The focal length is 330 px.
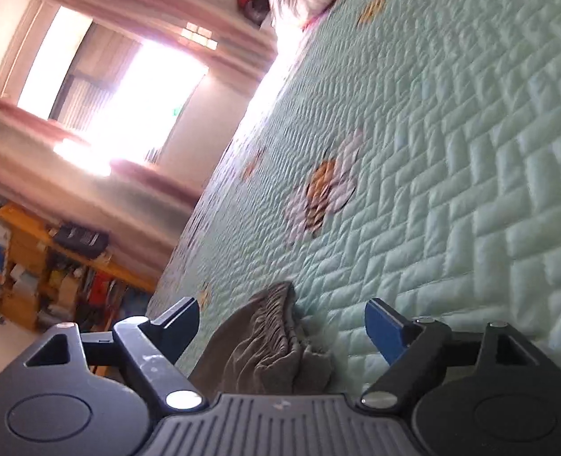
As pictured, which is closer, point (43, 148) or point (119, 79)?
point (43, 148)

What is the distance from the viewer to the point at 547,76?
100mm

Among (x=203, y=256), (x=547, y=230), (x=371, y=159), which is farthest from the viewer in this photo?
(x=203, y=256)

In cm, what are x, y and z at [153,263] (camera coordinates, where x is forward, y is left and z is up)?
(242.9, 97.6, -27.8)

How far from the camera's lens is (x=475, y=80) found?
14.9cm

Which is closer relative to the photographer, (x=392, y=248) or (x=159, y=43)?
(x=392, y=248)

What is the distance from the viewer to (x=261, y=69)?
2.141 m

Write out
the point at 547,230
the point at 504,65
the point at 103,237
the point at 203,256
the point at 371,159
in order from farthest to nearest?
1. the point at 103,237
2. the point at 203,256
3. the point at 371,159
4. the point at 504,65
5. the point at 547,230

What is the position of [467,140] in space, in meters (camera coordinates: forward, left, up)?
(0.142, -0.093, 0.043)

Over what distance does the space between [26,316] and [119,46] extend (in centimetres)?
256.8

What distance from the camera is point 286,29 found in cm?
112.9

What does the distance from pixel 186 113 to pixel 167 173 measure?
47.1 cm

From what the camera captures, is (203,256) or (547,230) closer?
(547,230)

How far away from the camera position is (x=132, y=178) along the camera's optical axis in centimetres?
226.3

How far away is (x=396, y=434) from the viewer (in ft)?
0.154

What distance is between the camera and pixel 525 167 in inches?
4.08

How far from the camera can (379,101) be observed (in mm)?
258

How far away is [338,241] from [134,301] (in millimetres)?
2429

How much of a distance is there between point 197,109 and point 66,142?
1.053 meters

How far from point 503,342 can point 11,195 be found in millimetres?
3032

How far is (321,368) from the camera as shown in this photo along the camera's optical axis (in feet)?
0.468

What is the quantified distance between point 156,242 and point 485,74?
245.5 centimetres

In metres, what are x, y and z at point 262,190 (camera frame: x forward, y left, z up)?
(0.478, 0.026, 0.054)
